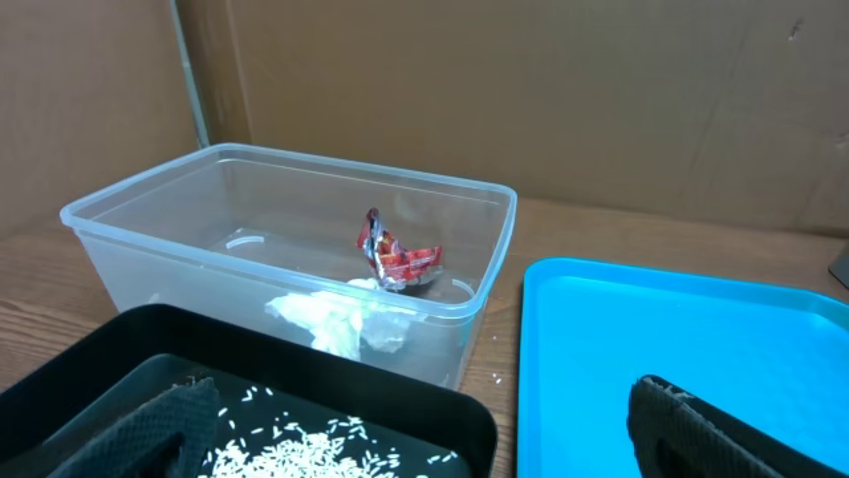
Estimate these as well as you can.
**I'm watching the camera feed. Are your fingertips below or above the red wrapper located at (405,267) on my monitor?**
Below.

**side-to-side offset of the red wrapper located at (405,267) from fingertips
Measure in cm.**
Left by 1.6 cm.

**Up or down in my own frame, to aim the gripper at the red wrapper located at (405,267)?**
Down.

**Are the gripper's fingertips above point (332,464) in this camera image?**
Yes.

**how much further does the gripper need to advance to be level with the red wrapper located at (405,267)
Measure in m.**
0.230 m.

